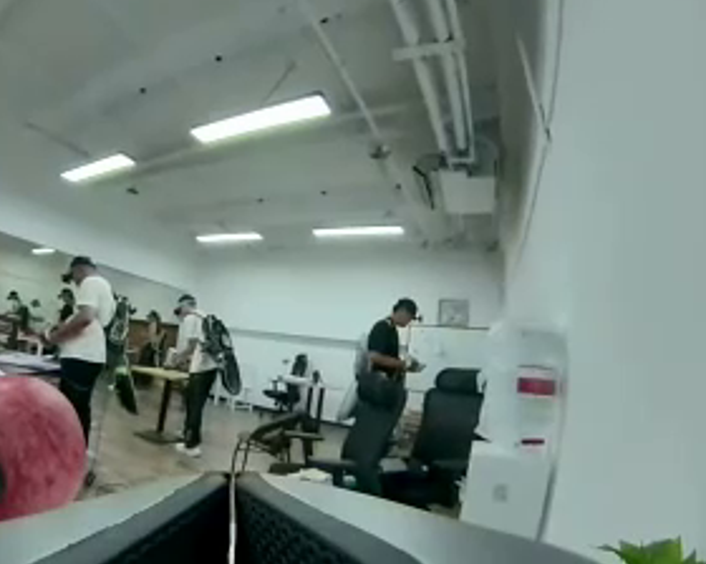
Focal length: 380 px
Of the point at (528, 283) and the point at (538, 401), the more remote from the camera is the point at (528, 283).
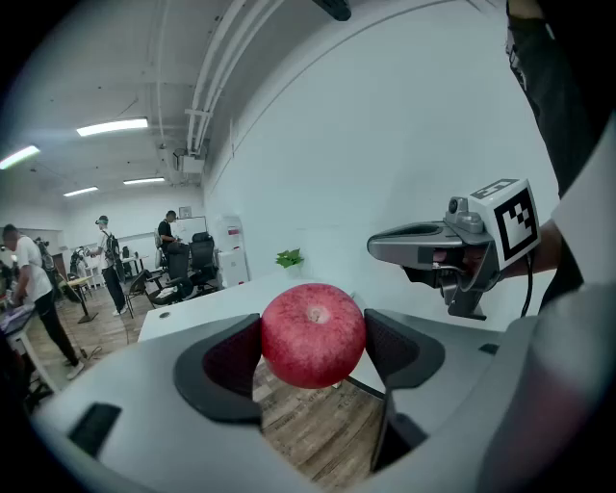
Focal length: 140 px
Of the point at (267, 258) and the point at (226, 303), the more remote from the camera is the point at (267, 258).
